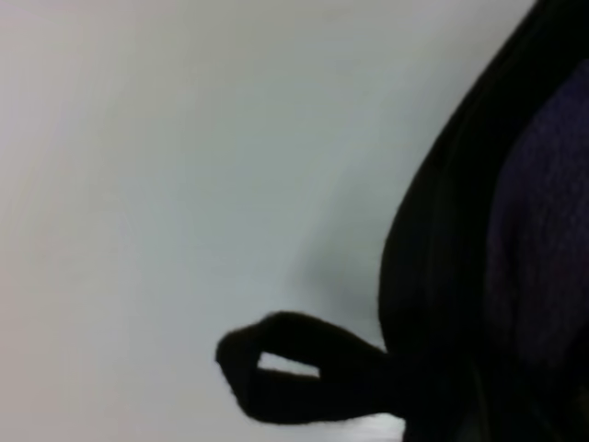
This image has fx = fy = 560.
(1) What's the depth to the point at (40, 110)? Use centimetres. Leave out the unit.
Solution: 19.5
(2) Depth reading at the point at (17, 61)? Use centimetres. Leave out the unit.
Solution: 19.5
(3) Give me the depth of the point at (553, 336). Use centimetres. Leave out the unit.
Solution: 13.3
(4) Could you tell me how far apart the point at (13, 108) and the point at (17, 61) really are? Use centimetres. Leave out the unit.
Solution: 1.6
